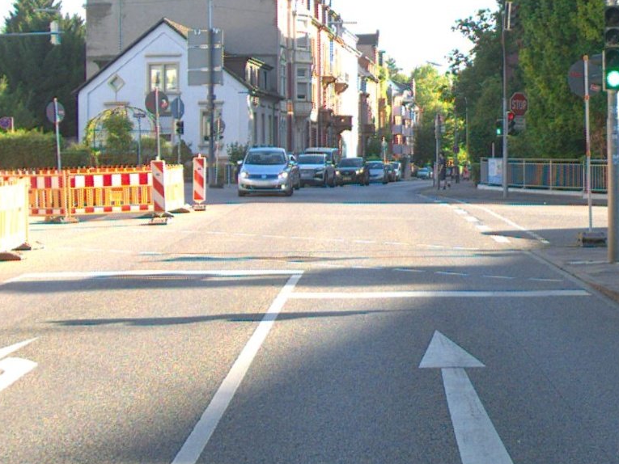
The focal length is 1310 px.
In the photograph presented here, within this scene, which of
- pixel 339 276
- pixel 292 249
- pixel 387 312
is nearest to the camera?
pixel 387 312

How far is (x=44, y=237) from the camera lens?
25853 mm

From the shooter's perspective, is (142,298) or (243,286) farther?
(243,286)

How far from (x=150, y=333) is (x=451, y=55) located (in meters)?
68.4

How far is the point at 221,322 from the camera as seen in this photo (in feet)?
40.5

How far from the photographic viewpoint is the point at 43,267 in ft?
61.5

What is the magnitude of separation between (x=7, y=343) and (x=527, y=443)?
5541 millimetres

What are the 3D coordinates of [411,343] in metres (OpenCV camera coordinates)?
(0.84, 0.87, 10.80)

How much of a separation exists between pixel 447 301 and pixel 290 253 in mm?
6822

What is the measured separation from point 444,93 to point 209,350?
65.7m

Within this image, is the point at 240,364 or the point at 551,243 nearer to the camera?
the point at 240,364

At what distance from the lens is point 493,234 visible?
80.7ft

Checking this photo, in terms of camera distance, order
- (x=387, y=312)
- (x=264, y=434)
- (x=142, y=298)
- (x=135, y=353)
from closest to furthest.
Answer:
(x=264, y=434), (x=135, y=353), (x=387, y=312), (x=142, y=298)

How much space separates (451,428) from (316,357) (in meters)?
2.71

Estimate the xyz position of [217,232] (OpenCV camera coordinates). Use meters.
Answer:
(-1.74, 0.00, 25.46)

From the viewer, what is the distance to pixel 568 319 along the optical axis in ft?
39.7

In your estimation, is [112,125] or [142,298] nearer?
[142,298]

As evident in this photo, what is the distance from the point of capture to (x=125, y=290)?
1528cm

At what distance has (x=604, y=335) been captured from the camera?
443 inches

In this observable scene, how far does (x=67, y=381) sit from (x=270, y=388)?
1.47 metres

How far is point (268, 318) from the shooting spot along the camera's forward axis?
1262 centimetres

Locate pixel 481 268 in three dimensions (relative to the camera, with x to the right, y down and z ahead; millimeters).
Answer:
(2335, 480, 17657)

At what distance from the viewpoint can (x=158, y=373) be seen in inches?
379
